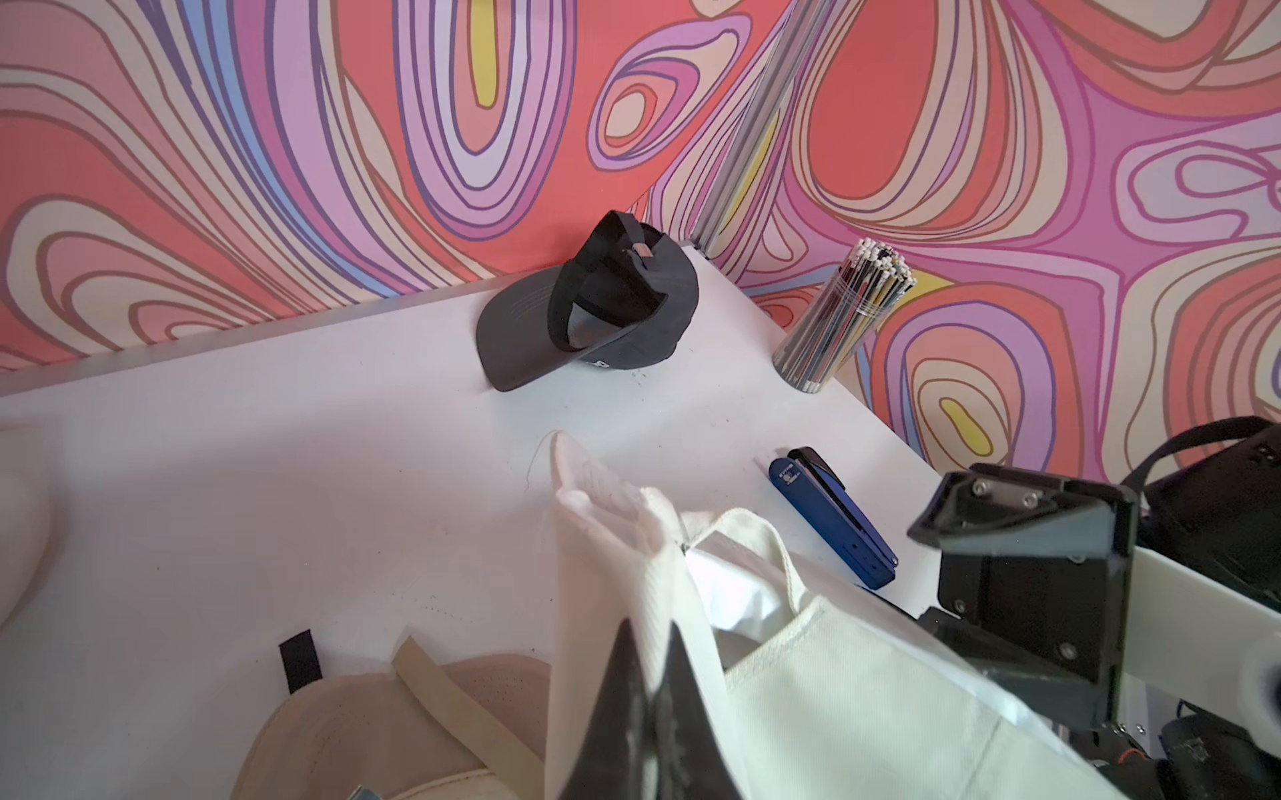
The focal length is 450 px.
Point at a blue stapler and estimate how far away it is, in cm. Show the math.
Location: (834, 515)
Edges: (818, 533), (853, 501)
Apparent size = sqrt((853 - 818)^2 + (533 - 501)^2) = 47 px
Actual size: about 5.1 cm
Depth = focal length * actual size / apparent size = 450 * 5.1 / 47 = 48.8 cm
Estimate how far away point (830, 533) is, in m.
0.477
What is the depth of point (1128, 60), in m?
0.457
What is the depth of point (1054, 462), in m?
0.596
